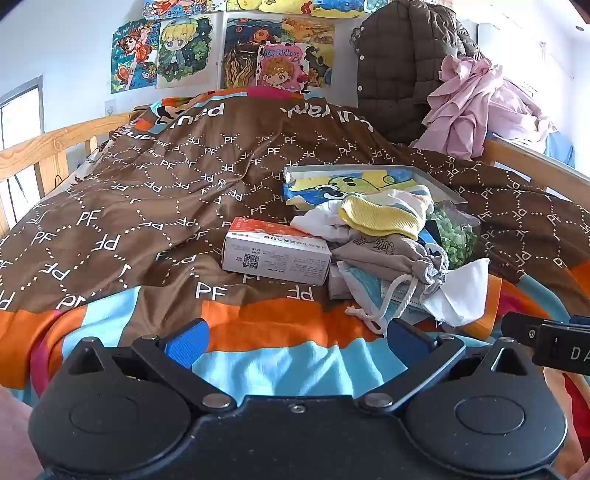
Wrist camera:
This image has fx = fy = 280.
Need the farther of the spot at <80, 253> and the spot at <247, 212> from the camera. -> spot at <247, 212>
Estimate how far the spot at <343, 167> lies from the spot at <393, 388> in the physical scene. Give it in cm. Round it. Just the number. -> 66
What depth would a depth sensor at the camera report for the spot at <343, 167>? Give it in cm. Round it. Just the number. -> 67
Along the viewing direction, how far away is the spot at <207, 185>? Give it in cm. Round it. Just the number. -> 55
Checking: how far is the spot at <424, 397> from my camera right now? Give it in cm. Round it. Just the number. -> 6
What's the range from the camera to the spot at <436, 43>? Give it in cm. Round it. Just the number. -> 65
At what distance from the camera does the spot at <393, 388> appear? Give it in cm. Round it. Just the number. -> 6
